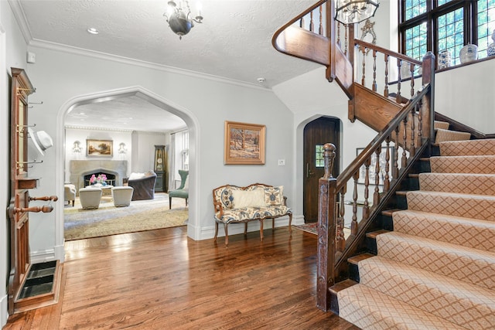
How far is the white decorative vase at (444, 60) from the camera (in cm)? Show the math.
Opposite edges: (444, 49), (444, 68)
Actual size ≈ 29.5 cm
Size in the image = 68 - 49 = 19 px
Focal length ≈ 260 px
Depth = focal length × actual size / size in the image = 260 × 29.5 / 19 = 403.7 cm
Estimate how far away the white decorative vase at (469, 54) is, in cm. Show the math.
Opposite edges: (468, 44), (468, 62)
Actual size ≈ 25.7 cm
Size in the image = 62 - 44 = 18 px
Depth = focal length × actual size / size in the image = 260 × 25.7 / 18 = 371.2 cm
